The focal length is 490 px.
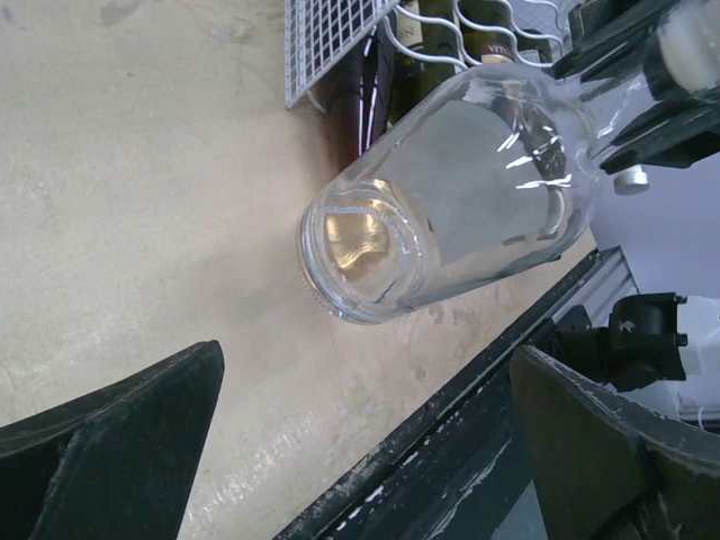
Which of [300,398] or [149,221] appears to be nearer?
[149,221]

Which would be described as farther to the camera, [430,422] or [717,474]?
[430,422]

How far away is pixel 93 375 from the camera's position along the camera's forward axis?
28.7 cm

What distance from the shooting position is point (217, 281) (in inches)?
13.61

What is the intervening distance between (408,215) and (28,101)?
0.811ft

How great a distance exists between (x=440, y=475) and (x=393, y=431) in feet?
0.206

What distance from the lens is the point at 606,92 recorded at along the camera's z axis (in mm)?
160

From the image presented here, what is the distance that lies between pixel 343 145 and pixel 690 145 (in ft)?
0.860

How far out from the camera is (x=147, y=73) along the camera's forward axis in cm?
35.3

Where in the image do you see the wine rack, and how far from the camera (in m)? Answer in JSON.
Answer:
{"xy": [340, 38], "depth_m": 0.357}

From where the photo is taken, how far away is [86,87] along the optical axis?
1.065ft

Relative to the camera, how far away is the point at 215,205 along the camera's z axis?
14.15 inches

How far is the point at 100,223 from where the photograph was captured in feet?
1.015

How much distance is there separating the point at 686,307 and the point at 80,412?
516mm

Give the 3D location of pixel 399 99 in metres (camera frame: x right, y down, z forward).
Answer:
(0.038, -0.159, 0.453)

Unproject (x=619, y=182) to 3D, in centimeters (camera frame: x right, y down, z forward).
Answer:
(26.2, -8.8, 47.4)

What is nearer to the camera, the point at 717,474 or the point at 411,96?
the point at 717,474

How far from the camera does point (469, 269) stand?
0.741 ft
